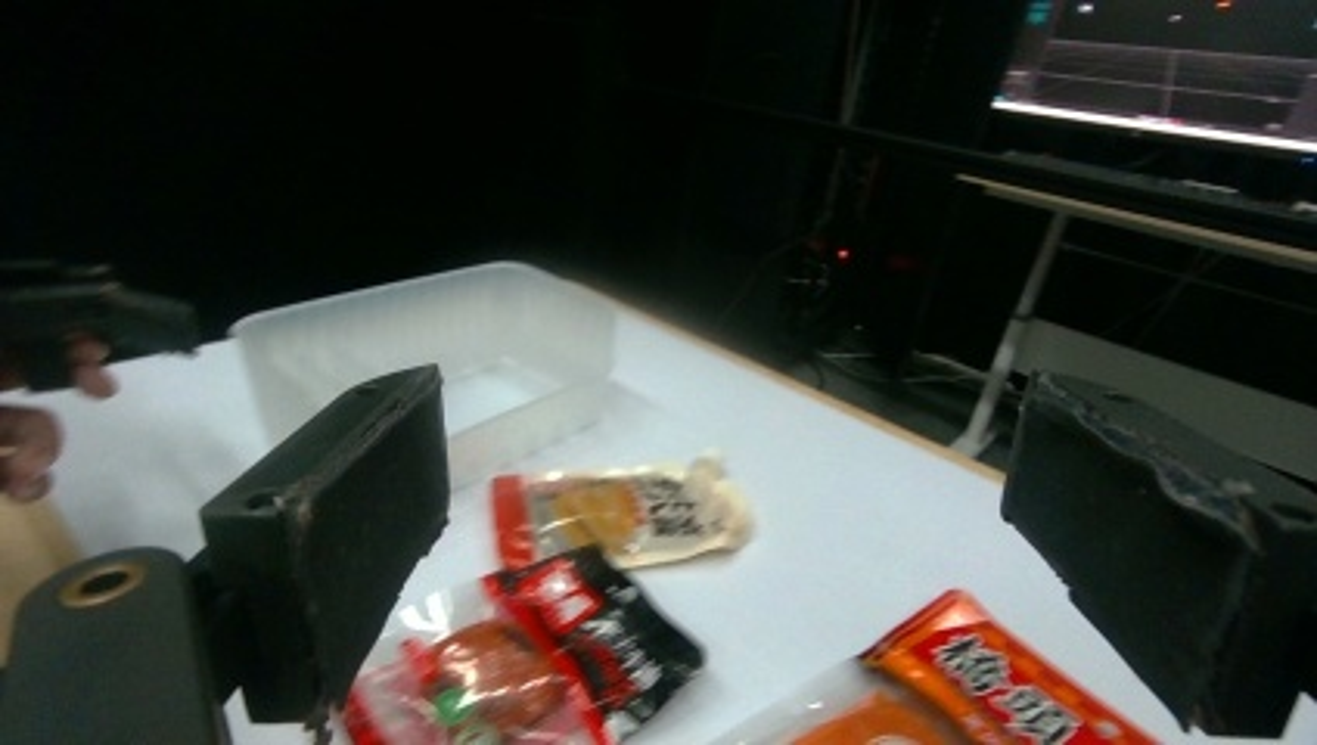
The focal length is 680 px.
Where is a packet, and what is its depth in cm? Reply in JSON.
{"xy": [660, 516], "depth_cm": 42.3}
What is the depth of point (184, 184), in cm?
102.0
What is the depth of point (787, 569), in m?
0.42
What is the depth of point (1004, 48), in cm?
146.1
